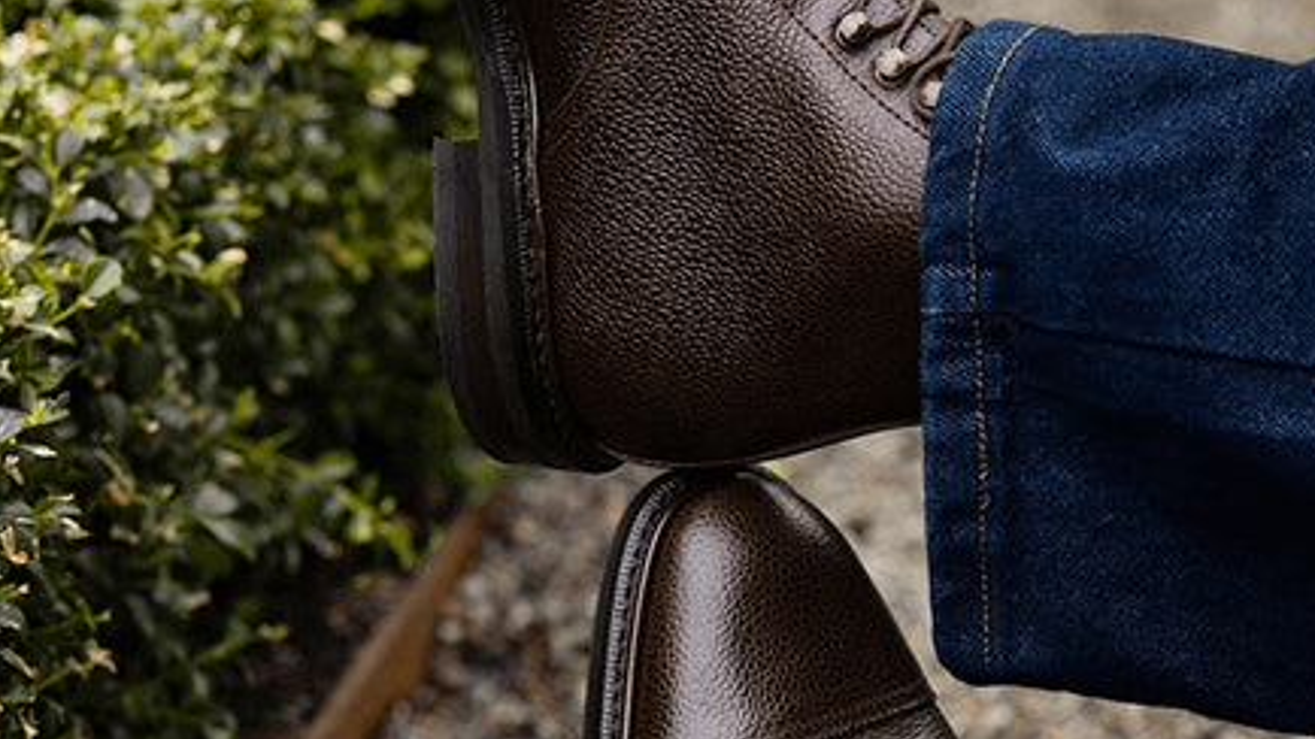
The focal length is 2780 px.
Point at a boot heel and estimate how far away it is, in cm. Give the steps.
Pixel: (477, 328)
Edges: (434, 143), (525, 461)
Size in the image = √((525 - 434)² + (461 - 143)²) = 331 px
Actual size ≈ 9.6 cm
Distance from the camera = focal length × actual size / size in the image = 2780 × 9.6 / 331 = 80.6 cm
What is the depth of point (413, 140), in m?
0.961
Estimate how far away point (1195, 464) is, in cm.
69.5
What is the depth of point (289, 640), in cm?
91.8
